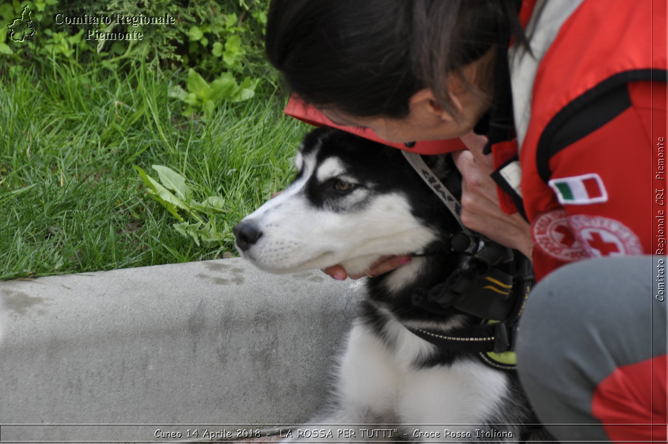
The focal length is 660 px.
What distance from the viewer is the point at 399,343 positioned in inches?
79.2

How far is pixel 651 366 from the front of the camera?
3.55 ft

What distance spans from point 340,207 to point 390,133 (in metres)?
0.44

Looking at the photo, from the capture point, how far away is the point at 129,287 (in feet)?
7.02

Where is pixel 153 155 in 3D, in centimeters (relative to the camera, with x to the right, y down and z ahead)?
(-82, -30, 299)

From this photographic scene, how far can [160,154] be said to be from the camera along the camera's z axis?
2961 mm

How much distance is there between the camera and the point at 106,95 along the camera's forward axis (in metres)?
3.15

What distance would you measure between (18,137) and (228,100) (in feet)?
3.55

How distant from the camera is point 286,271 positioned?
72.0 inches

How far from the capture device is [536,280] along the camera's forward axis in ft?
4.87

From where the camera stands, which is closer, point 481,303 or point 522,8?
point 522,8

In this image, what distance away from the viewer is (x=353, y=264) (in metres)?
1.92

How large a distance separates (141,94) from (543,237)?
2.37m

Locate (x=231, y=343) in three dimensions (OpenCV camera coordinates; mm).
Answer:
(-339, 401, 2193)

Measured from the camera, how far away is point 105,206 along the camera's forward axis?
2572 millimetres

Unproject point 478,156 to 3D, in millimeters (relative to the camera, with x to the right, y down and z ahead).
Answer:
(344, -156, 1573)

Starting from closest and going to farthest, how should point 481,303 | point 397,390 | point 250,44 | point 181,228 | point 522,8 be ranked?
point 522,8
point 481,303
point 397,390
point 181,228
point 250,44

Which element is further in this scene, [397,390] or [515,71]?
[397,390]

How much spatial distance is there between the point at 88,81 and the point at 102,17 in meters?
0.39

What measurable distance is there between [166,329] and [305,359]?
526 millimetres

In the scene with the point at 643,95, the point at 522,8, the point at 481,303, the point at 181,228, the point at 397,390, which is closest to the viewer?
the point at 643,95

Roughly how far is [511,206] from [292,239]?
0.61m

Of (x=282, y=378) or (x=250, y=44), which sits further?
(x=250, y=44)
